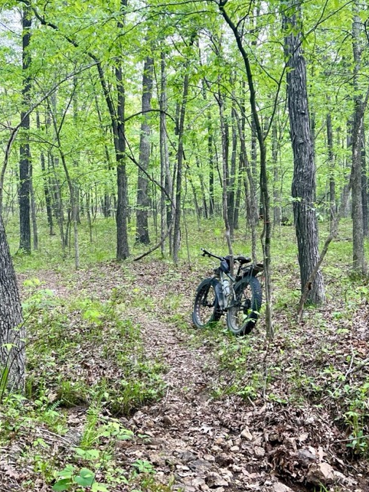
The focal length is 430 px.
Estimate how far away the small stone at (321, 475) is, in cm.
394.1
